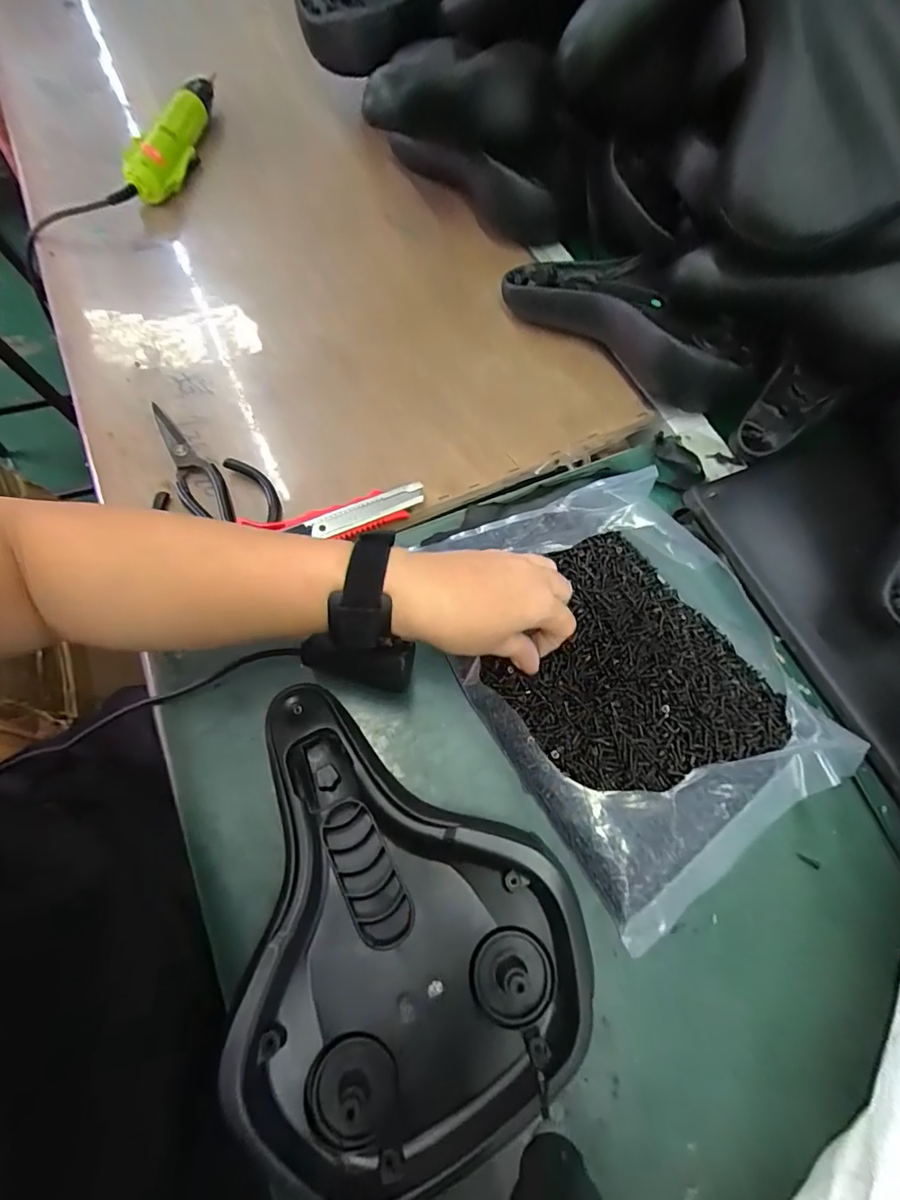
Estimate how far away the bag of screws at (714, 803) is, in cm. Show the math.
Edge pixels: (463, 531), (727, 875)
Actual size across the line of sight ≈ 31.4 cm
Size in pixels = √((727 - 463)² + (875 - 531)²) = 434 px
Focal length ≈ 520 px
Depth = focal length × actual size / size in pixels = 520 × 31.4 / 434 = 37.6 cm
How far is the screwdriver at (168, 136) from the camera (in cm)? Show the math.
Edge pixels: (213, 85), (124, 183)
Actual size across the line of sight ≈ 15.5 cm
Size in pixels = √((213 - 124)² + (183 - 85)²) = 132 px
Depth = focal length × actual size / size in pixels = 520 × 15.5 / 132 = 61.1 cm
